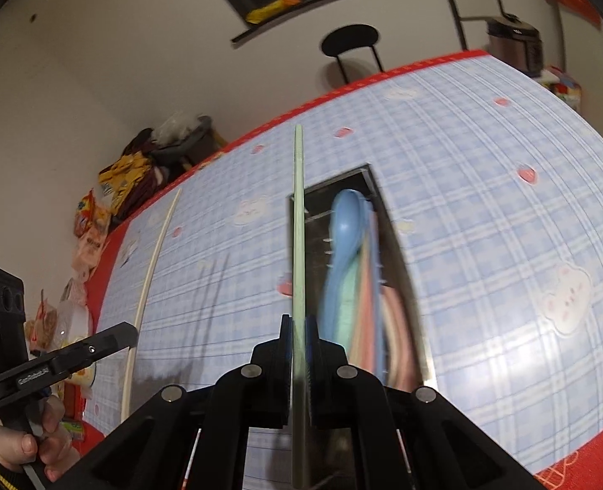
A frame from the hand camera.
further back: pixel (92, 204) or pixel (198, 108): pixel (198, 108)
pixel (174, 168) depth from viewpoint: 102.1 centimetres
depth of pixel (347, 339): 19.2 centimetres
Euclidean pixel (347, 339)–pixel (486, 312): 11.7 centimetres
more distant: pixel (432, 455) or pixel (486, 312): pixel (486, 312)
